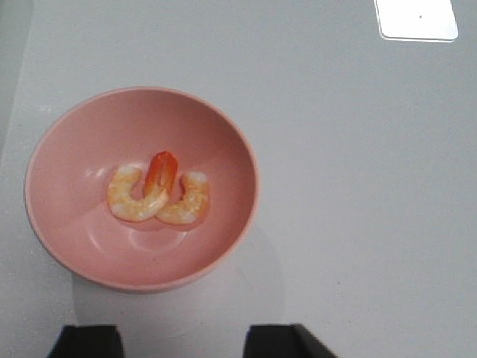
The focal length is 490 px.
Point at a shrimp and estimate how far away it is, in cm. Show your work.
Location: (185, 211)
Opposite edges: (173, 224), (206, 176)
Size in pixels = √((206 − 173)² + (224 − 176)²) = 58 px
Actual size ≈ 4.0 cm
Depth = focal length × actual size ÷ size in pixels = 490 × 4.0 ÷ 58 = 33.8 cm
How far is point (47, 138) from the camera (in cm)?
29.8
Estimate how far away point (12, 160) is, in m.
0.36
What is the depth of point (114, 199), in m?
0.33
